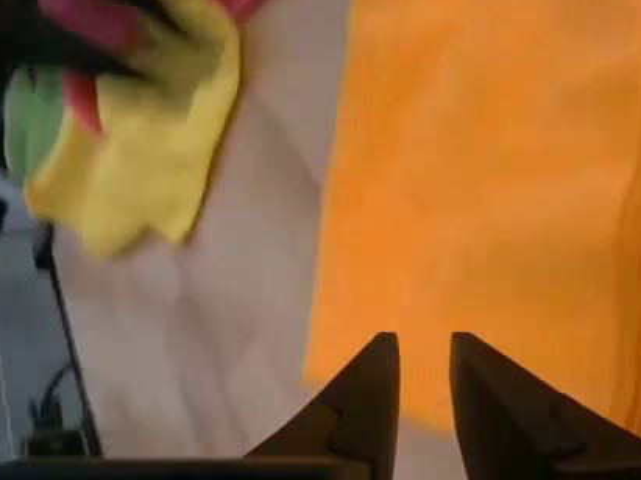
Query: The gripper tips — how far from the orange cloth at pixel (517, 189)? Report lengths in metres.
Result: The distance from the fingertips to the orange cloth at pixel (517, 189) is 0.100 m.
